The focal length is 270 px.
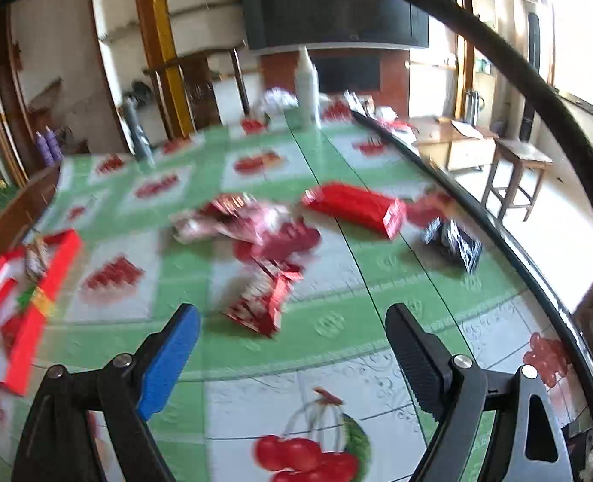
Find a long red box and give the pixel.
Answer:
(354, 207)

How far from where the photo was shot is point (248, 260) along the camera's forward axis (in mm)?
251

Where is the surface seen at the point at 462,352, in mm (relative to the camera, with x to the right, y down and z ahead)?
(122, 82, 154)

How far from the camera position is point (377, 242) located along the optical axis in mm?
251

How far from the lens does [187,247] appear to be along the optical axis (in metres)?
0.27

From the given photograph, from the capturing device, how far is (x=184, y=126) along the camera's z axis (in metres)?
1.37

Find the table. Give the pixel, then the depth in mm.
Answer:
(336, 318), 194 mm

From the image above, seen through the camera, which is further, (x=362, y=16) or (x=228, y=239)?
(x=362, y=16)

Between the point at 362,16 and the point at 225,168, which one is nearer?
the point at 225,168

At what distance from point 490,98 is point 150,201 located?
2.63 metres

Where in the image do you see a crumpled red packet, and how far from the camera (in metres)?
[262, 302], 0.192 metres

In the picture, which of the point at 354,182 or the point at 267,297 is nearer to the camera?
the point at 267,297

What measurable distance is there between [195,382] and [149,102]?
5.041 feet

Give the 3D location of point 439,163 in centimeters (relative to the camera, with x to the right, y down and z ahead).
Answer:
(98.2, -52.9, 156.7)

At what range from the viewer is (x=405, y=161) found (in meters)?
0.37

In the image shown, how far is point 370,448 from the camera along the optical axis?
118mm

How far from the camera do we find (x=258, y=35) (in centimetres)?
109.9

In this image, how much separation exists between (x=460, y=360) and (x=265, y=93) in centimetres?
158.4

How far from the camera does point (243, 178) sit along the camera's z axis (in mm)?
382

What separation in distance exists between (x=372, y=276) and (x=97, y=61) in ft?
6.16
